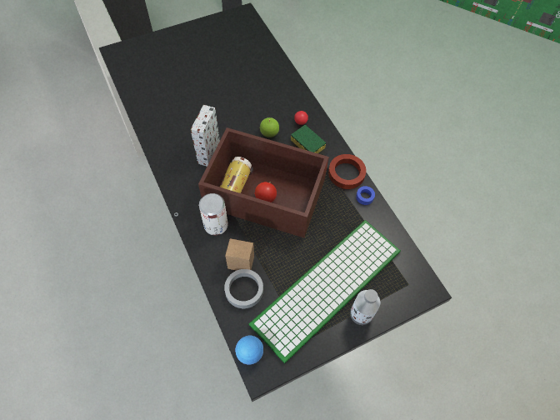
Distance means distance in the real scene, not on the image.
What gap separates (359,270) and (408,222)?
1171 millimetres

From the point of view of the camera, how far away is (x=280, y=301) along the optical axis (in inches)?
49.09

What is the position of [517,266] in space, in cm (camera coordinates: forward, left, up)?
(227.8, -111.0, -26.2)

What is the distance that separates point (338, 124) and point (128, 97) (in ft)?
4.433

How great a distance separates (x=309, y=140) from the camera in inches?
58.51

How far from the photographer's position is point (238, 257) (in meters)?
1.229

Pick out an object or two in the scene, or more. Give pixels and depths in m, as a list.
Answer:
- keyboard (323, 291): 1.262 m
- box (205, 134): 1.350 m

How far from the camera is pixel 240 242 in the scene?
49.17 inches

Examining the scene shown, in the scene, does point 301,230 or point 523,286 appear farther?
point 523,286

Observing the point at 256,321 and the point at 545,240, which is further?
the point at 545,240

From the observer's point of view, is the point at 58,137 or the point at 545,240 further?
the point at 58,137

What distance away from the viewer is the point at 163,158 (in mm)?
1476

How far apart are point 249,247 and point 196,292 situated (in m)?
1.025

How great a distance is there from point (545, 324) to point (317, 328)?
1.434 m

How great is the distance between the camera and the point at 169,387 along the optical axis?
1.988 metres

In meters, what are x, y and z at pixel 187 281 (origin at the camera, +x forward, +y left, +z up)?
(2.211, 0.417, -0.320)

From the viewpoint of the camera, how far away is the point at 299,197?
55.74 inches

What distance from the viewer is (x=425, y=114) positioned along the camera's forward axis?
2.718m
